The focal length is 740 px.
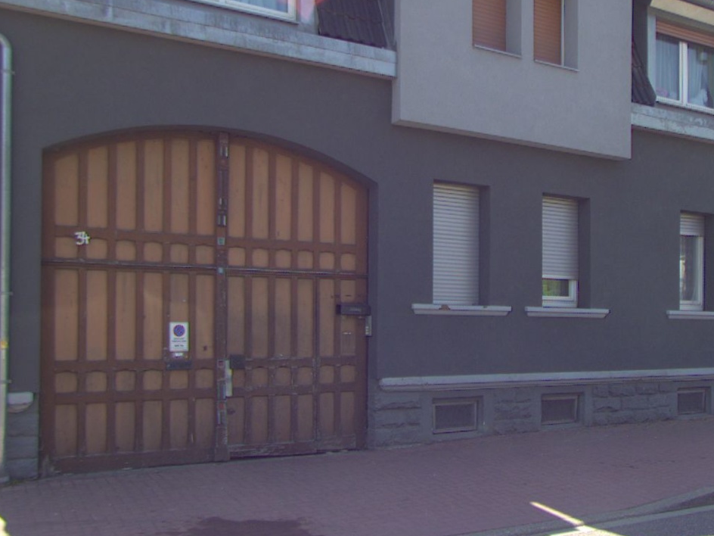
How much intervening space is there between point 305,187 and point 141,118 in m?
1.95

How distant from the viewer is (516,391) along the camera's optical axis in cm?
985

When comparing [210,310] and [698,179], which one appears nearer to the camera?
[210,310]

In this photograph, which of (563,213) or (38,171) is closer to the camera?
(38,171)

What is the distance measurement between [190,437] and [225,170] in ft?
9.31

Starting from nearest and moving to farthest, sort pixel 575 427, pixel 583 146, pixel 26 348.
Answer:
pixel 26 348
pixel 575 427
pixel 583 146

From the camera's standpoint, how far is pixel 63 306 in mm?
7593

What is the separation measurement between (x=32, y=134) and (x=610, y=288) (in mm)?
7648

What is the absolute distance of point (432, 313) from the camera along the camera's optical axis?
9.21 metres

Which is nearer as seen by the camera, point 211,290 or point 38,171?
point 38,171

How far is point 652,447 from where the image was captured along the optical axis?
839 cm

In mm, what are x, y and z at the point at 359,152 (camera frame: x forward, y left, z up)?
(8834, -42, 1287)

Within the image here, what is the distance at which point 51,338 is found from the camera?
753cm

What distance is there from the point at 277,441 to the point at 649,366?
5884 mm

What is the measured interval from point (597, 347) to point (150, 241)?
20.7ft

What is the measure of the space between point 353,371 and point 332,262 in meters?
1.28

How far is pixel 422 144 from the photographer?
30.6 ft

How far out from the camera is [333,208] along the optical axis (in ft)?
29.4

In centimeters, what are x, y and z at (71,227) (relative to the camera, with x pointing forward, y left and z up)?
(764, 283, 37)

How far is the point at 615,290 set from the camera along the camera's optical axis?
10.7 m

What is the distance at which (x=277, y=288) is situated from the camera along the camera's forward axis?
28.3ft

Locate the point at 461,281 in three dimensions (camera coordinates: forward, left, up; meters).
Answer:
(9.76, -1.39, -0.17)

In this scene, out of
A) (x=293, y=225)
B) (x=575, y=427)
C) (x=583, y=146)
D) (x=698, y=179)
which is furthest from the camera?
(x=698, y=179)
